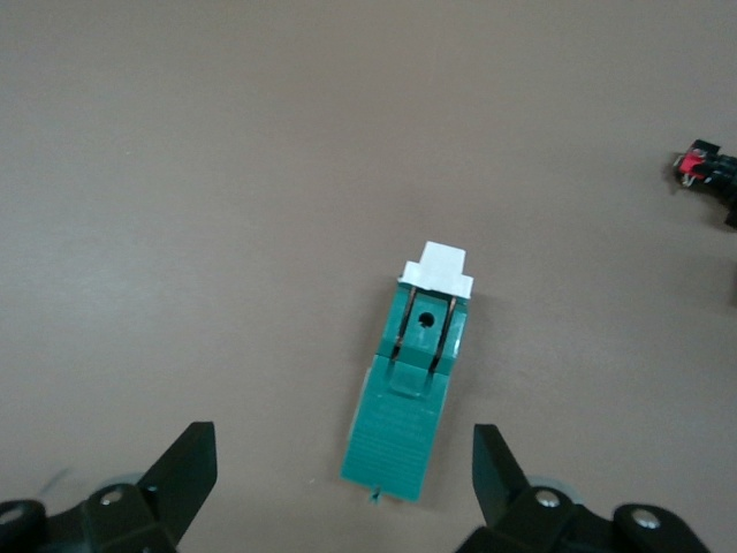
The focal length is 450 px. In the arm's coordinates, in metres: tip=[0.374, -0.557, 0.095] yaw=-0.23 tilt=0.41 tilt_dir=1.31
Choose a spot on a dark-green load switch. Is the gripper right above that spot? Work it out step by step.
Dark-green load switch: at (405, 386)
Spot straight below the gripper: (351, 444)
Offset right in the image: about 0.030 m
Offset up in the image: about 0.030 m
Image right, in the arm's axes = (cos(yaw), sin(yaw)) = (cos(-0.23), sin(-0.23)) = (0.974, -0.228)
Image up, in the arm's axes = (-sin(yaw), cos(yaw)) = (0.228, 0.974)
Move = offset right * image right + offset up * image up = 0.030 * (0.974, -0.228) + 0.030 * (0.228, 0.974) = (0.036, 0.022) m
Goal = tip + move = (0.374, -0.557) + (0.036, 0.022) = (0.410, -0.535) m
Distance to move = sqrt(0.036^2 + 0.022^2) = 0.042 m
Lined up (within 0.02 m)? 0.042 >= 0.02, so no
